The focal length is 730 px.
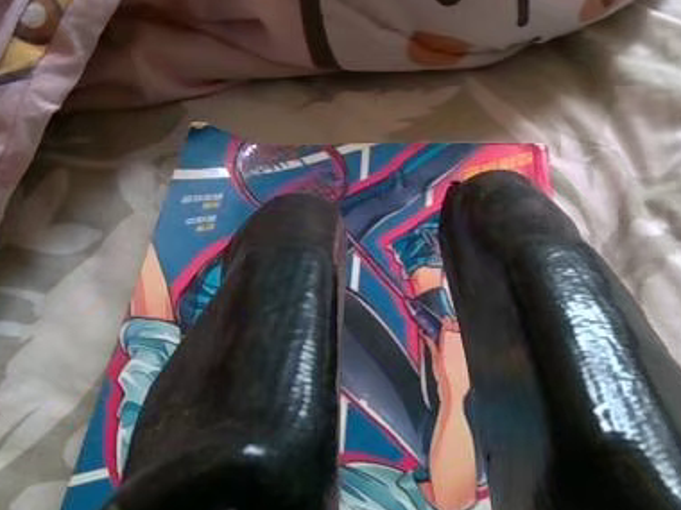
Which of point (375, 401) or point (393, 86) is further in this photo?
point (393, 86)

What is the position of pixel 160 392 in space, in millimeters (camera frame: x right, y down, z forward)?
(-17, 13, 70)

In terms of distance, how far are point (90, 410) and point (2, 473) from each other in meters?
0.030

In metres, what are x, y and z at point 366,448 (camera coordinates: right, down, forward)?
(0.007, 0.056, 0.211)

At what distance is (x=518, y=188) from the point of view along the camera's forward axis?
0.290 ft

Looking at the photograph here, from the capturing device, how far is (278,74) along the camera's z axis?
1.064ft

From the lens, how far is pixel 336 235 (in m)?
0.092

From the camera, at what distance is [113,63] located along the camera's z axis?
0.316 meters

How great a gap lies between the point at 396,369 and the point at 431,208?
7.0cm

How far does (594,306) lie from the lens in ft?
0.210

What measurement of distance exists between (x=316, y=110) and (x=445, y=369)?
14.3cm

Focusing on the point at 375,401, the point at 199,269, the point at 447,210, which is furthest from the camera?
the point at 199,269

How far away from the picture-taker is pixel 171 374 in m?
0.070

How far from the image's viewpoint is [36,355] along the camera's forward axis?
250mm

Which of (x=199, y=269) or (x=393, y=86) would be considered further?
(x=393, y=86)

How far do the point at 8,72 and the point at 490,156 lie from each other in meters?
0.178

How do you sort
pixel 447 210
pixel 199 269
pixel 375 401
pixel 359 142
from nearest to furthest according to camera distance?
pixel 447 210 → pixel 375 401 → pixel 199 269 → pixel 359 142

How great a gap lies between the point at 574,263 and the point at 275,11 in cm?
26.8

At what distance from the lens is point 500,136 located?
11.77 inches

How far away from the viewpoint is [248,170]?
288 millimetres

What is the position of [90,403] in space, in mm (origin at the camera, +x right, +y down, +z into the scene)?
(-81, 48, 239)

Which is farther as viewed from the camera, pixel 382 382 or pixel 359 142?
pixel 359 142

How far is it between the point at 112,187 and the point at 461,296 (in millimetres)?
231
